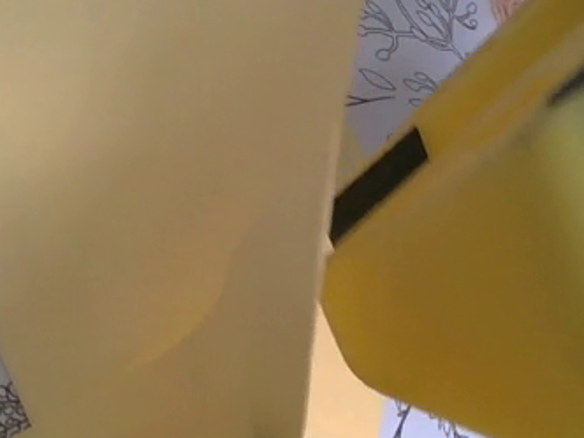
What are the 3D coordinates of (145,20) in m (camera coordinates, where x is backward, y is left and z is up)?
(-0.143, 0.031, 0.042)

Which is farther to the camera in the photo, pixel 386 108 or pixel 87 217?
pixel 386 108

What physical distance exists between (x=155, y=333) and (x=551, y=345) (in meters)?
0.082

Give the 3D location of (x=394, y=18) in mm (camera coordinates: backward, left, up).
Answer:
(-190, -28, 55)

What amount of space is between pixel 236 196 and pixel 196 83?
2.6 cm

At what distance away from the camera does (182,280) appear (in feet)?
0.427

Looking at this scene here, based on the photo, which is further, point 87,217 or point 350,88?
point 350,88

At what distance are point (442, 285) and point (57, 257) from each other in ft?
0.256

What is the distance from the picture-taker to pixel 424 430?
0.499 feet

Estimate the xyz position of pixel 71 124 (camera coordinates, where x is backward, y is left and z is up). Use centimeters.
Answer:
(-12.7, 4.2, 1.8)

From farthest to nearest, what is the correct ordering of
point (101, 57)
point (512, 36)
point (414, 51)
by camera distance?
point (414, 51) → point (101, 57) → point (512, 36)

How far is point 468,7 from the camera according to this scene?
0.693 ft

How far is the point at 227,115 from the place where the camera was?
14.7cm

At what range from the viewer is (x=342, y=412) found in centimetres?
14.1

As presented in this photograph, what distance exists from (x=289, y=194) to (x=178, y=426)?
2.15 inches

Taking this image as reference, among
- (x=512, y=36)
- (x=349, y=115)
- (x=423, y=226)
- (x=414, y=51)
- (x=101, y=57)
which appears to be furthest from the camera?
(x=414, y=51)

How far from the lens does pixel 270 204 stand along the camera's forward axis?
0.145 m

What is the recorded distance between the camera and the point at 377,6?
18.7cm

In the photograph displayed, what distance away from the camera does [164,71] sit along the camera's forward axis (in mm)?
142

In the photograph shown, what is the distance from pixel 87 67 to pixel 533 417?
10.5 cm

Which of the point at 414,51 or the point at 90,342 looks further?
the point at 414,51

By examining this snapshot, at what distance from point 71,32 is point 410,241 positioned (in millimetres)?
96

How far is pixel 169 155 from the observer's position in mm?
137
